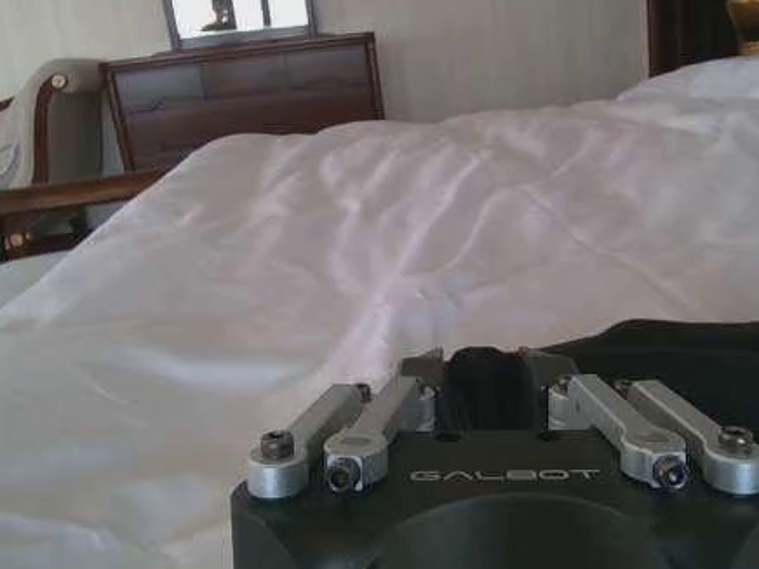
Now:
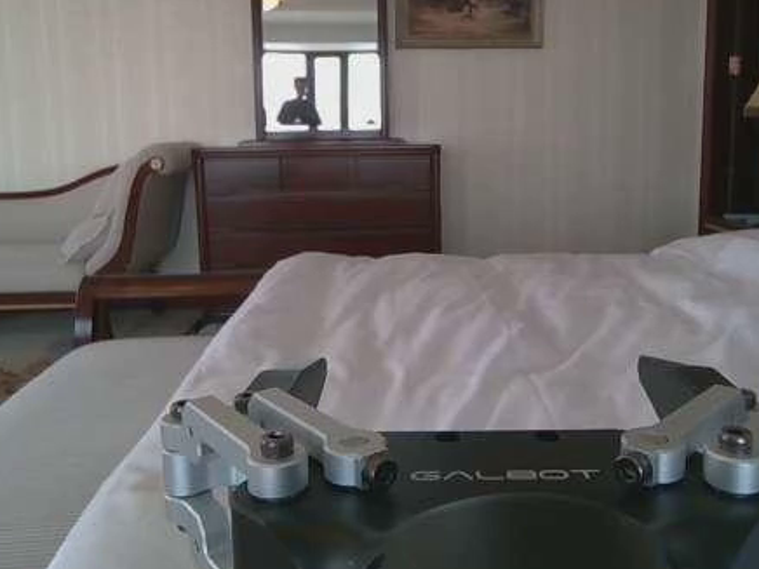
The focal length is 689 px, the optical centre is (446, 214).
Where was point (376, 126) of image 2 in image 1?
[303, 24]
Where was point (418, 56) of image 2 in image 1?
out of view
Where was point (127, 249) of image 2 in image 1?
[43, 177]
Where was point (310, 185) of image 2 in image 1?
[238, 90]
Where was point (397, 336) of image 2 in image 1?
[348, 178]
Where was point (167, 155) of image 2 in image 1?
[71, 72]
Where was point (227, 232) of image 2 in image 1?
[153, 152]
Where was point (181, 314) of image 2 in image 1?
hidden
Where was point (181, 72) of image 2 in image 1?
out of view
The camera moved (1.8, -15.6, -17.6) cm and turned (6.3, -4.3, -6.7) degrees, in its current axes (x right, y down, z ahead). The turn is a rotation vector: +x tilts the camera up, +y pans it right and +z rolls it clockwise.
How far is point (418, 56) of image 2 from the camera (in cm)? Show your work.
In image 1: out of view, so can't triangulate
Estimated depth ~ 373.0 cm
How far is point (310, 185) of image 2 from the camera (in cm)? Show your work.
In image 1: (238, 90)
Lens distortion: small
Without the rotation = (238, 90) rotated by (-6.3, 4.3, 6.7) degrees = (307, 149)
Shift in y = 149 - 185 = -36 px
Pixels from centre = 149 - 214 = -65 px
Depth = (focal length * move down - pixels from centre * move ahead) / shift = (689 * (-15.6) - (-65) * (-17.6)) / (-36) = (-10748.4 - 1144) / (-36) = -11892.4 / (-36) = 330.3 cm
